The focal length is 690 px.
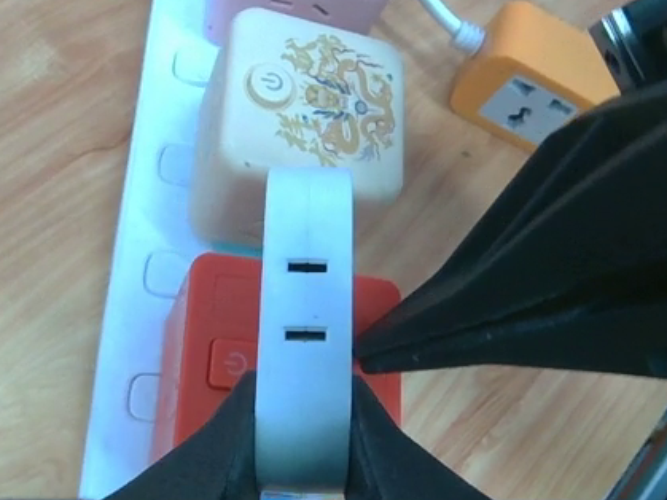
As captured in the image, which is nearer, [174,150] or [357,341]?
[357,341]

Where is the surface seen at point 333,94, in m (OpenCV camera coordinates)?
(0.000, -0.045, 0.206)

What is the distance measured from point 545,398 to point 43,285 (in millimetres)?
212

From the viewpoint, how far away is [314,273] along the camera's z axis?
0.401 ft

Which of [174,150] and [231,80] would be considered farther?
[174,150]

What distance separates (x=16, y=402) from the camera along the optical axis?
230 mm

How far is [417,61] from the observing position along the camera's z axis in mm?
340

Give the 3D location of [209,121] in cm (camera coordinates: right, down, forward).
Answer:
(-3.8, -3.8, 21.0)

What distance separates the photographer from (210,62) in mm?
265

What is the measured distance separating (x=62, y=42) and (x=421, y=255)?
0.173m

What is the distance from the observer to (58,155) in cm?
26.5

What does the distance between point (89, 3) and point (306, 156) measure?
0.155m

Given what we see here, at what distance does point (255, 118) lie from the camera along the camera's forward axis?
0.195m

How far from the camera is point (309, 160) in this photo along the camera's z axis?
195mm

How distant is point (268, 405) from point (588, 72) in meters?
0.248

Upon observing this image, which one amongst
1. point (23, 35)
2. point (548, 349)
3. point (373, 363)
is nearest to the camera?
point (548, 349)

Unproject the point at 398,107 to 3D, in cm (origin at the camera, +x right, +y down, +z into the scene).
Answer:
(1.9, -4.3, 21.3)

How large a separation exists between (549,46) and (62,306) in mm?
226

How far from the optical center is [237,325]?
17.4 cm

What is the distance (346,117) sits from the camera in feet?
0.671

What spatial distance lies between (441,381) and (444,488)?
0.205 meters

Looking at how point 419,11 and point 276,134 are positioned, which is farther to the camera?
point 419,11

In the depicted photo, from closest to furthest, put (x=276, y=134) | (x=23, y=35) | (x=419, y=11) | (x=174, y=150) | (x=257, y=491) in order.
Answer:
(x=257, y=491)
(x=276, y=134)
(x=174, y=150)
(x=23, y=35)
(x=419, y=11)
